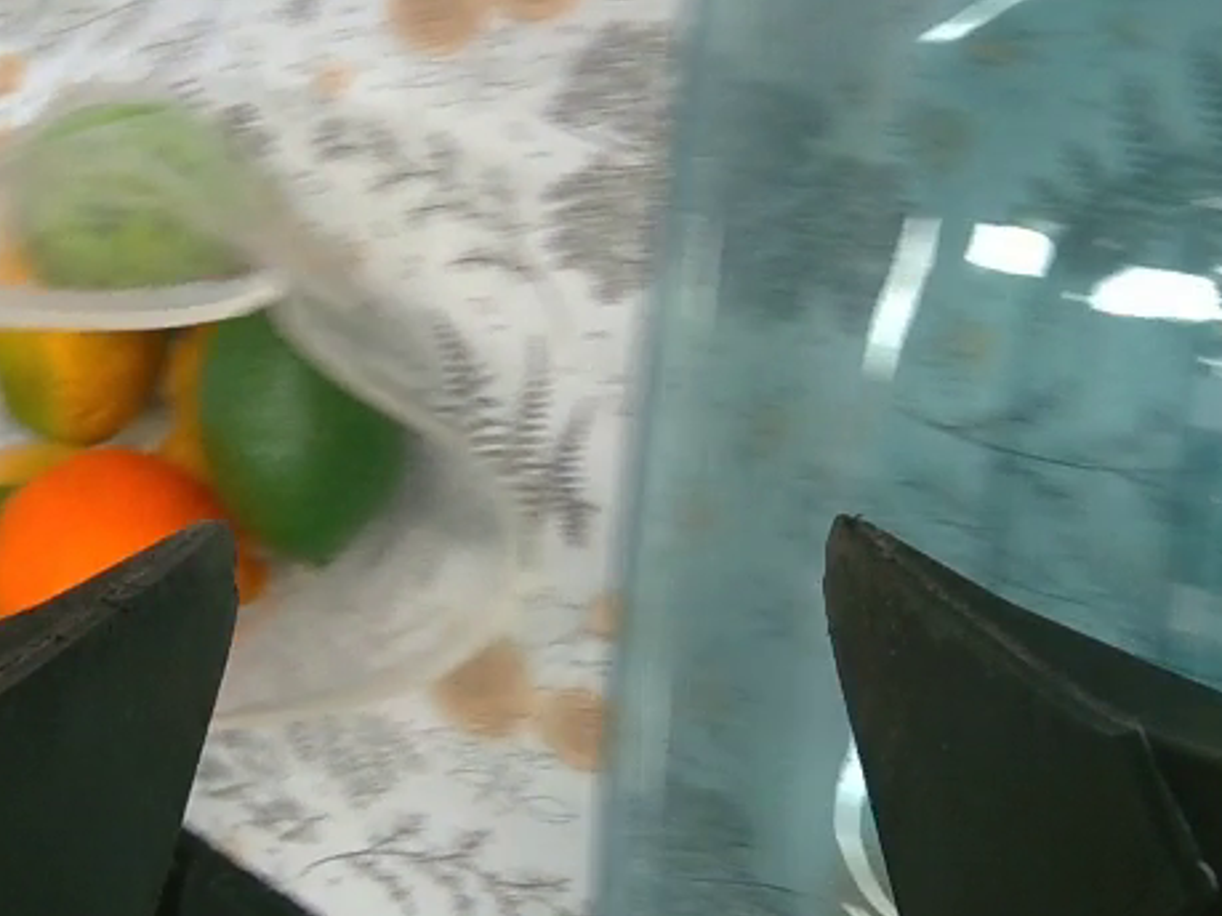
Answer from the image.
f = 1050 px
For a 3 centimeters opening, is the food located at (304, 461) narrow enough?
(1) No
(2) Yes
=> 1
